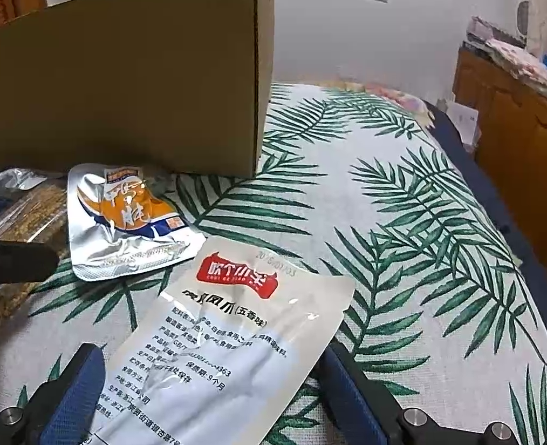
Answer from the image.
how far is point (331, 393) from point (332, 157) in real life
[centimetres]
17.8
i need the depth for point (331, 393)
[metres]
0.103
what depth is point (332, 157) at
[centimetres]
24.4
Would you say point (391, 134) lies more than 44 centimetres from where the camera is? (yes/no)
no
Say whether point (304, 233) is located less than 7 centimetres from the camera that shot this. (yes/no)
no
